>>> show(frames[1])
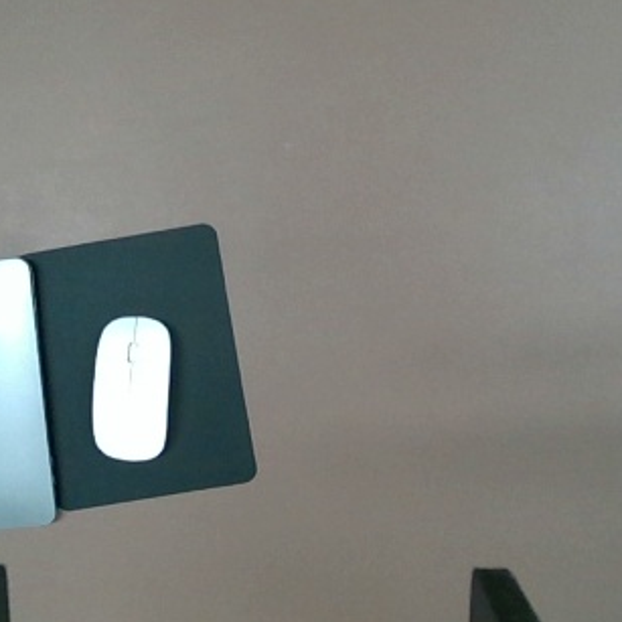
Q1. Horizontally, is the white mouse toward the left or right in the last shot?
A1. left

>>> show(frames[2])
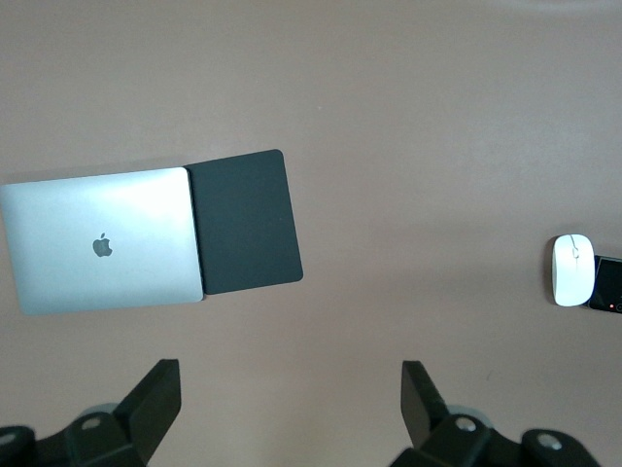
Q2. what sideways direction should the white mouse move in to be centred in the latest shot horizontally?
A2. left

